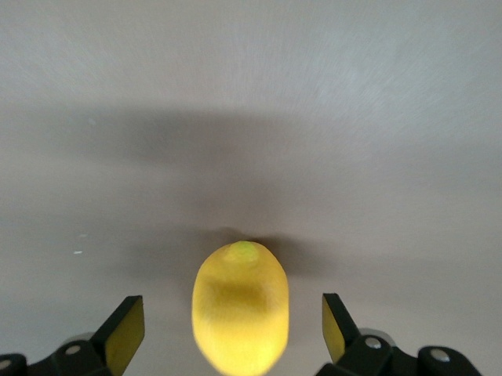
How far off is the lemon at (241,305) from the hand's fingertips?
0.6 cm

